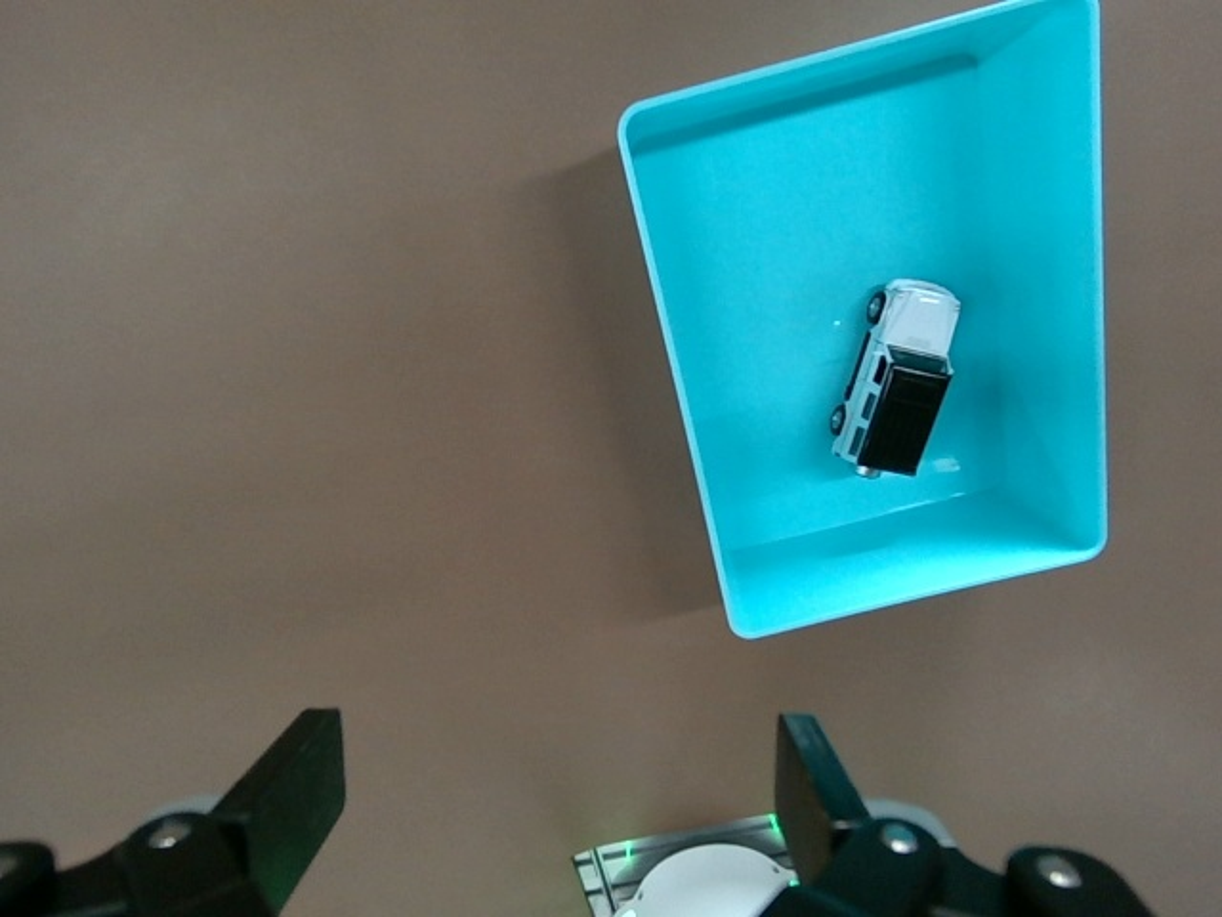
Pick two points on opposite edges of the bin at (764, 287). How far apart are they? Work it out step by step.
Real size: about 25.8 cm
Edges: (671, 367), (1103, 268)
Apparent size = sqrt((1103 - 671)^2 + (367 - 268)^2) = 443 px
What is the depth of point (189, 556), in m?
0.55
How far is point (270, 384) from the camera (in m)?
0.51
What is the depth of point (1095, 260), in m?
0.40
